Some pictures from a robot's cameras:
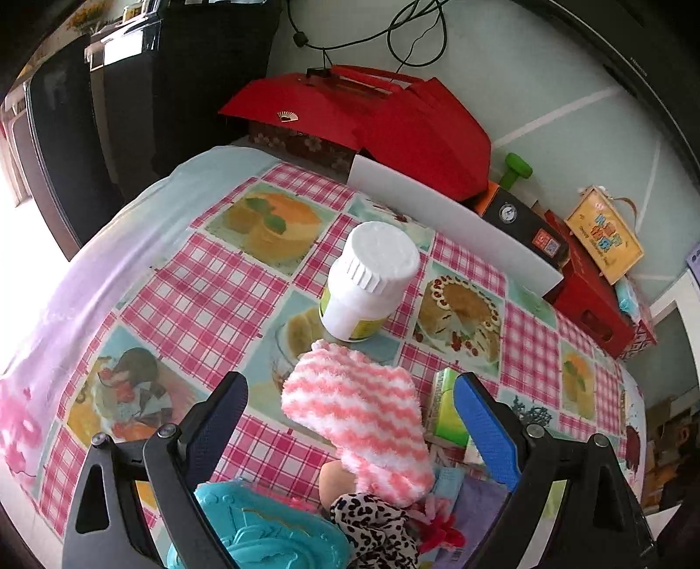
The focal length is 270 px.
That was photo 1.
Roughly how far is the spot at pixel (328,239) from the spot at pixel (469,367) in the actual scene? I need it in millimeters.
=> 206
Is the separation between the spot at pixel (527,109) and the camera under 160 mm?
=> No
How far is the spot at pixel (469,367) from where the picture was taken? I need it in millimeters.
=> 254
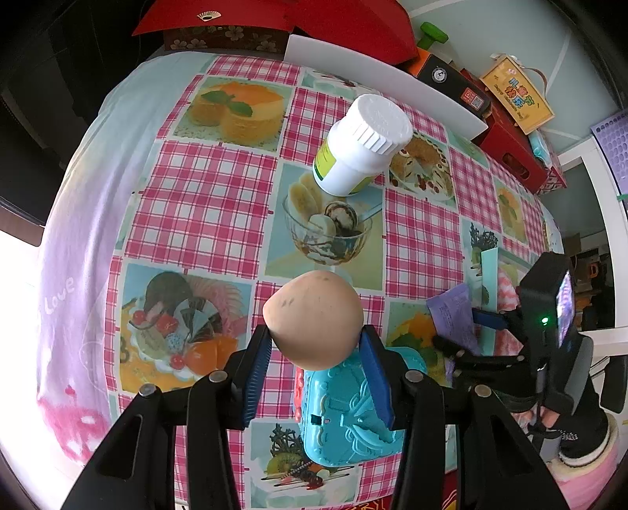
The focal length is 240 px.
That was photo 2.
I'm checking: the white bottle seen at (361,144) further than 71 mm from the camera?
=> Yes
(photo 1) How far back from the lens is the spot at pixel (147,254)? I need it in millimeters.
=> 220
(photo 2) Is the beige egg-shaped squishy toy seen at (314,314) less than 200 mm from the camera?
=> Yes
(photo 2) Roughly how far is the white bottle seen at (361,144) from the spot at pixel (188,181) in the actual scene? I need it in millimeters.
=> 155
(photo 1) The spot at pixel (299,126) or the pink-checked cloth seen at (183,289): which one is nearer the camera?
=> pink-checked cloth seen at (183,289)
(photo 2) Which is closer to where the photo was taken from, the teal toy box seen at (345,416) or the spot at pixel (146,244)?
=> teal toy box seen at (345,416)
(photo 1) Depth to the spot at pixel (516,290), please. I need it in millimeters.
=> 338
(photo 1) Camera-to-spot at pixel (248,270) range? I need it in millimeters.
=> 247
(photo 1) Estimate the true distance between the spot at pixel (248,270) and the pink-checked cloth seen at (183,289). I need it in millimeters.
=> 67
